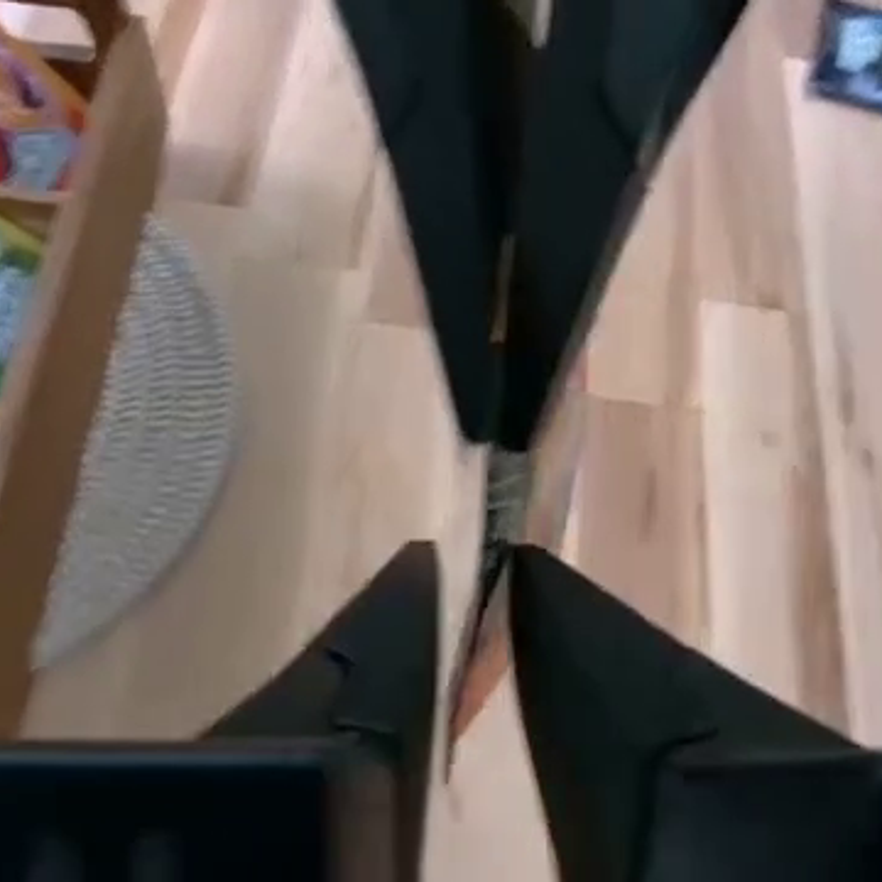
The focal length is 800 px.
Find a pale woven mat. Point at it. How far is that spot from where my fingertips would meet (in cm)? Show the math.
Where the fingertips would meet: pixel (488, 587), depth ≈ 11.0 cm
Pale woven mat: pixel (135, 437), depth ≈ 26.4 cm
Forward = object depth − fingertip depth = 26.4 − 11.0 = 15.4 cm
Right of the fingertips ≈ -10.3 cm
Down from the fingertips ≈ -2.3 cm
Straight-line distance = √(forward² + right² + down²) = √(15.4² + (-10.3)² + (-2.3)²) = 18.7 cm
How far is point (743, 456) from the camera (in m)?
0.28
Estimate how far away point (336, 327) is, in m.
0.29
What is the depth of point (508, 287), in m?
0.09
